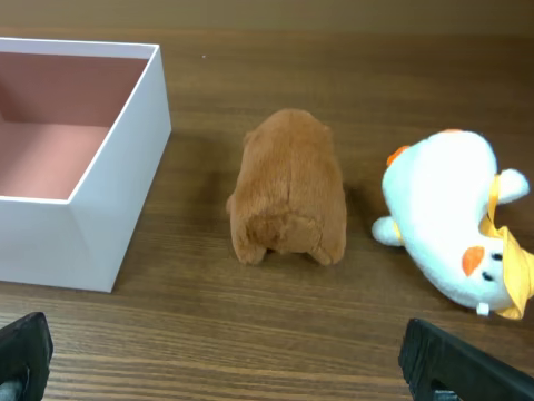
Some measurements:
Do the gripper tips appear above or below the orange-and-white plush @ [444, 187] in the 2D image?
below
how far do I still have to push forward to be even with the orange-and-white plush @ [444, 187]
14.9 cm
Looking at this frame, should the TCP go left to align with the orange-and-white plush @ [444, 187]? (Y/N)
N
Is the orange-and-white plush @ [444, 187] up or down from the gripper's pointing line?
down
